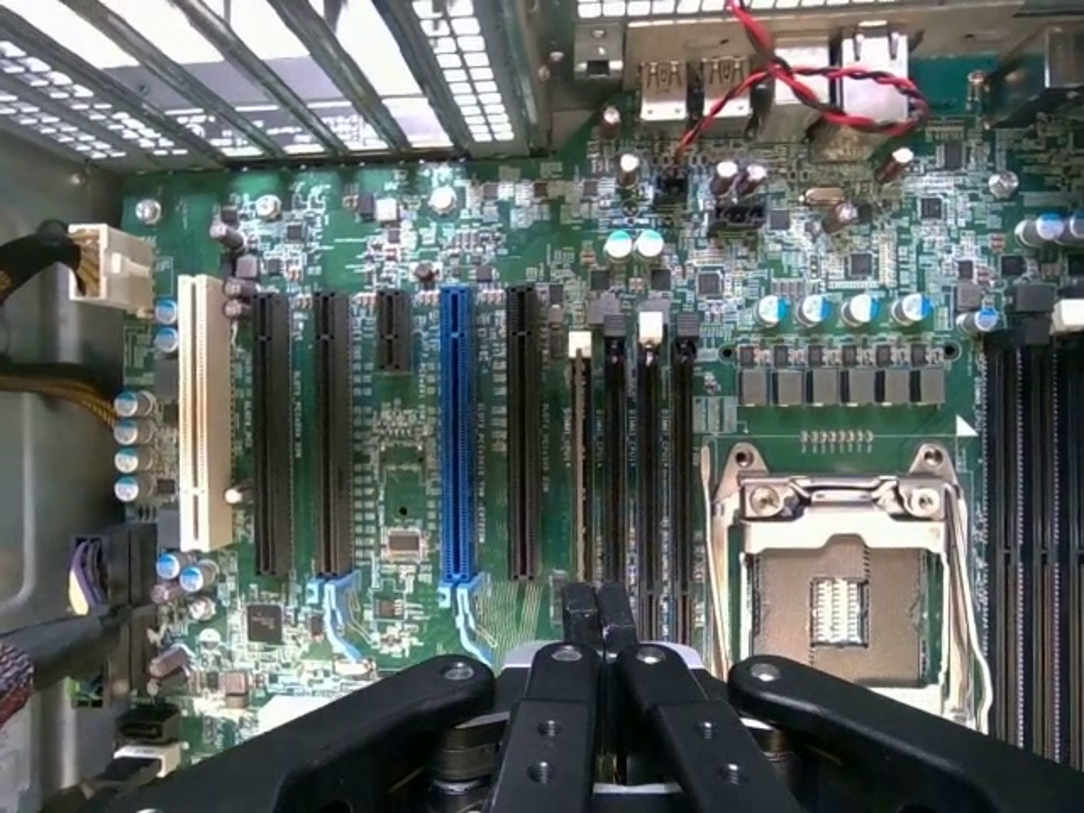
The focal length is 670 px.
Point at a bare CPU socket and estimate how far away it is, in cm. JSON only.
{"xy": [842, 593], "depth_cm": 20.0}
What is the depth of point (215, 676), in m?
0.219
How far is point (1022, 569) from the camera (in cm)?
19.7
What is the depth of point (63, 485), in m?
0.204
